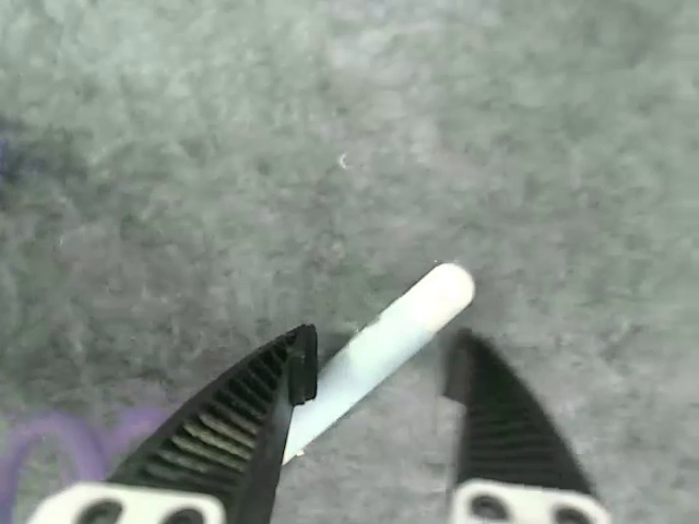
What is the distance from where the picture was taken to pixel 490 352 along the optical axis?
11.6cm

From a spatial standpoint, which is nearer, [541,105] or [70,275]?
[541,105]

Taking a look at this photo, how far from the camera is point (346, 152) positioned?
11.2cm

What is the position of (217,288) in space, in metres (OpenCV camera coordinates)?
(-0.036, 0.007, 0.123)

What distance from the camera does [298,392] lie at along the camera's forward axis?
0.371 feet

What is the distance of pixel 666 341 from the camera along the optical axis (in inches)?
4.50

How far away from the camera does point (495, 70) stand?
0.343 feet

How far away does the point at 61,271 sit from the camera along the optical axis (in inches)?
4.98

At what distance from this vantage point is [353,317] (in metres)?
0.121

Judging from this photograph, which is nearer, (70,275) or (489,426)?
(489,426)

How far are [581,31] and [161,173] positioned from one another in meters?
0.098

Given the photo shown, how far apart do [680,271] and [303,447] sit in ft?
0.330

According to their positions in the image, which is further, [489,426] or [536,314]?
[536,314]

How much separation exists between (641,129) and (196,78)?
0.098 metres

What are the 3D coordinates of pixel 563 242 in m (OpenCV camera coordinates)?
(0.046, -0.004, 0.111)

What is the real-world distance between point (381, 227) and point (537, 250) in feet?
0.118

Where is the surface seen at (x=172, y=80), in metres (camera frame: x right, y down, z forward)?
(-0.043, -0.041, 0.112)

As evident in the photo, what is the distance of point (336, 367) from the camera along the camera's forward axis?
0.123m

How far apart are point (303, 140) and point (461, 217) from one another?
4.0 cm

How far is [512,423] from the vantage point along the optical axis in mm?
94

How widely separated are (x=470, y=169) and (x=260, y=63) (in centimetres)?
5.2
